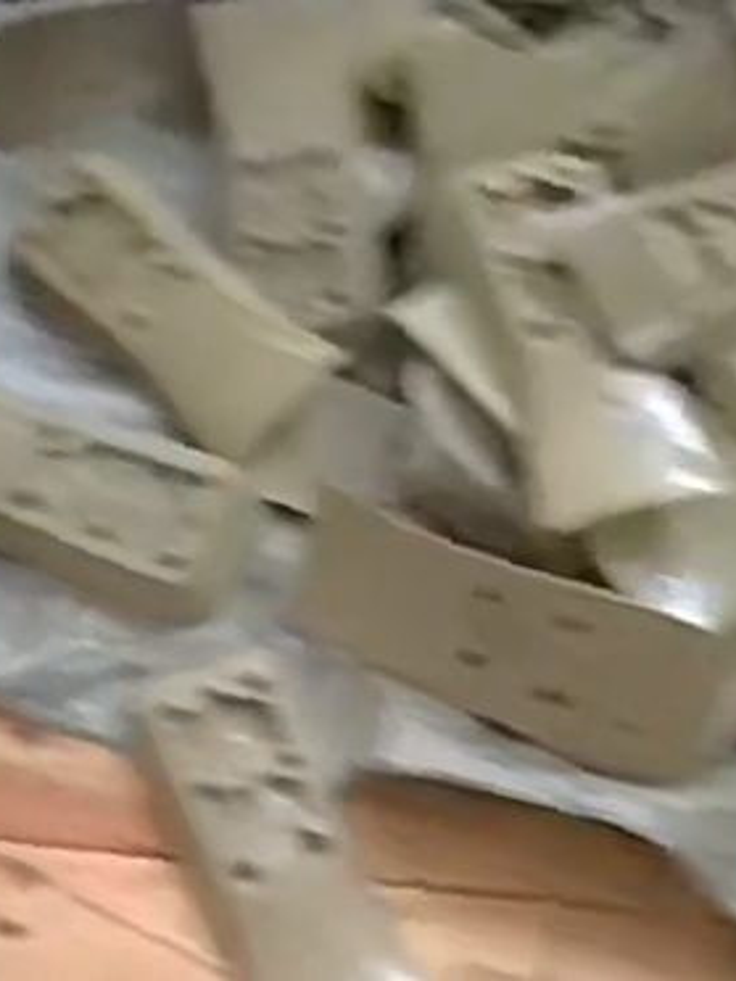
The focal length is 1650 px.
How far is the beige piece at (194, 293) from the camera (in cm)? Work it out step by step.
Opposite edges: (35, 200), (285, 414)
Actual size: about 9.0 cm
Apparent size = sqrt((285 - 35)^2 + (414 - 200)^2) = 329 px
Depth = focal length * actual size / apparent size = 1650 * 9.0 / 329 = 45.1 cm
